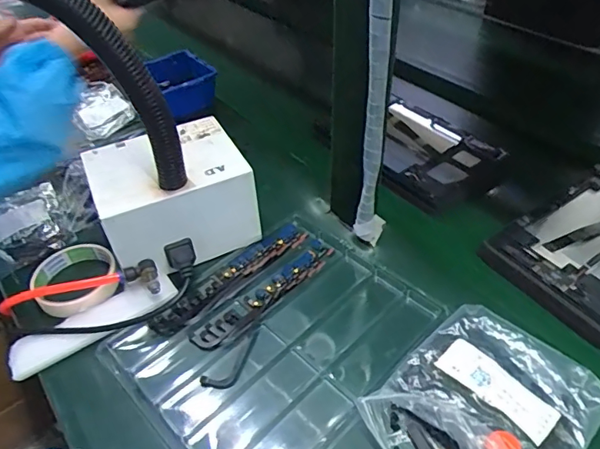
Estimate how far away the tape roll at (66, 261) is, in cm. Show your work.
Edge pixels: (35, 299), (116, 262)
Real size ≈ 9.5 cm
Size in pixels = √((116 − 35)² + (299 − 262)²) = 89 px
Focal length ≈ 480 px
Depth = focal length × real size / size in pixels = 480 × 9.5 / 89 = 51.2 cm
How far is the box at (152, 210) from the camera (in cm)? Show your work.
Edge pixels: (99, 220), (254, 175)
Real size ≈ 18.0 cm
Size in pixels = √((254 − 99)² + (220 − 175)²) = 161 px
Depth = focal length × real size / size in pixels = 480 × 18.0 / 161 = 53.7 cm
